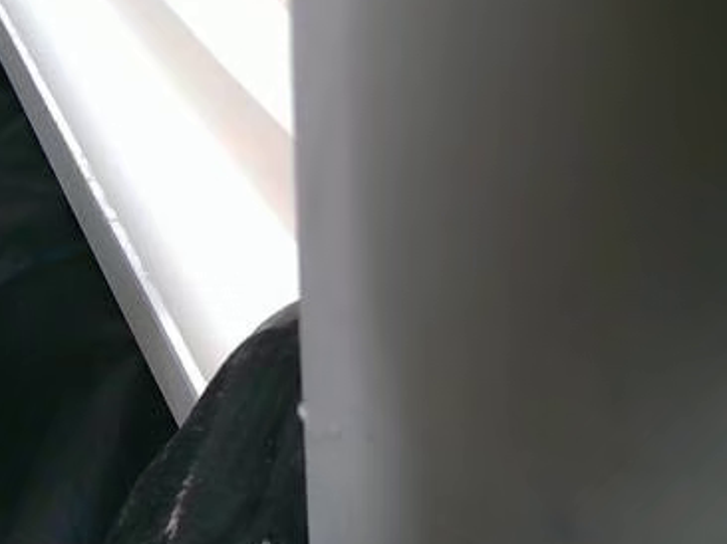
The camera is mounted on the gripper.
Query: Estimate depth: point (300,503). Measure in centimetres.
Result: 6.1 cm.
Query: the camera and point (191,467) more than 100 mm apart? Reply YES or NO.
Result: NO.
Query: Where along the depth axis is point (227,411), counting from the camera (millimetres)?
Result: 68 mm.
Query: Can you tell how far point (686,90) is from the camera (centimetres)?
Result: 4.5 cm.
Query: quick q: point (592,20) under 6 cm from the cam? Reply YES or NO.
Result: YES.
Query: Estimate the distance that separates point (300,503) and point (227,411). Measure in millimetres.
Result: 11 mm.
